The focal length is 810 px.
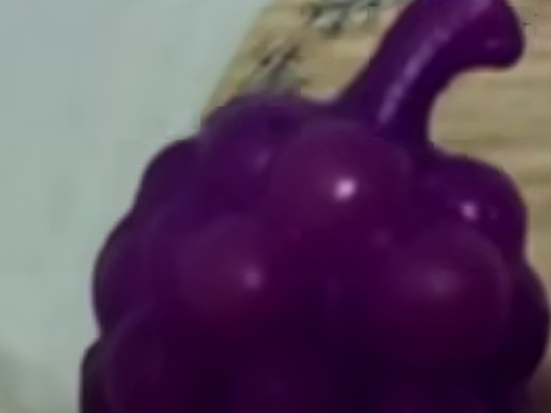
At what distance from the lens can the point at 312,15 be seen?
287 millimetres

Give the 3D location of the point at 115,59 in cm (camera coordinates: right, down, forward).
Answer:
(-6.3, -5.9, 31.2)

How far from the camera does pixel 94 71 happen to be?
1.030ft

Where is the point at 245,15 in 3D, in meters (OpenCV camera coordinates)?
(-0.011, -0.072, 0.297)

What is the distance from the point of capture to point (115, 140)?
12.17 inches

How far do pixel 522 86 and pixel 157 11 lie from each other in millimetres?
141

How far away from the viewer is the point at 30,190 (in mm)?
319

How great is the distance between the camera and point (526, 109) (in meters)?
0.263

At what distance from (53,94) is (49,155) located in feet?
0.082

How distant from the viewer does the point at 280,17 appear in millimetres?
290

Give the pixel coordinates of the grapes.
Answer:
(318, 313)

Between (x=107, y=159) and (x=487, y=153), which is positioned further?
(x=107, y=159)

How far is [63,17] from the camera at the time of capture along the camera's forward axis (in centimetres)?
32.0

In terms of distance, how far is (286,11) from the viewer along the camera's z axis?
0.951 ft

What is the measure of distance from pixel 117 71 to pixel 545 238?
17.2cm
